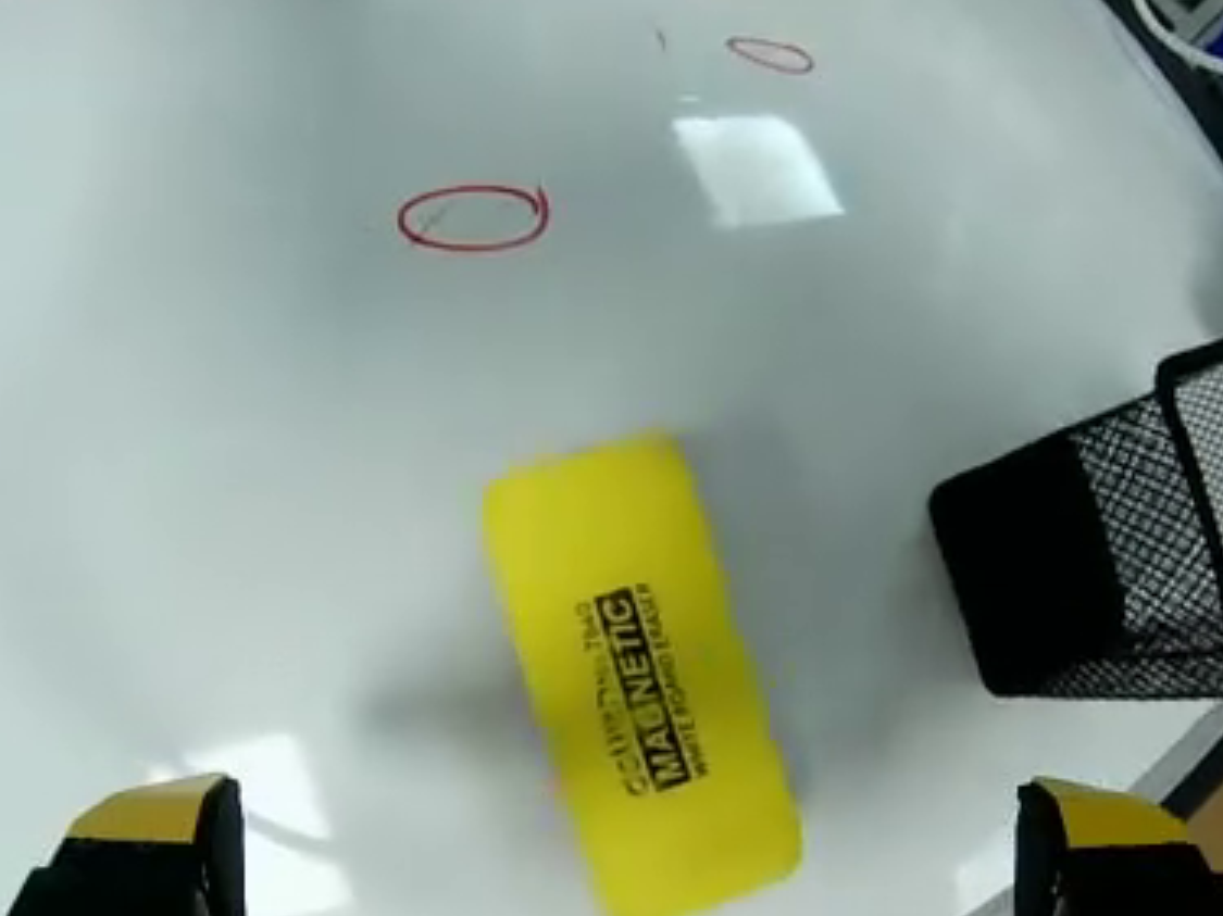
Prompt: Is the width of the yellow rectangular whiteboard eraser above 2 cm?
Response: Yep

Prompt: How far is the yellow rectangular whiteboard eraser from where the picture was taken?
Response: 14.6 cm

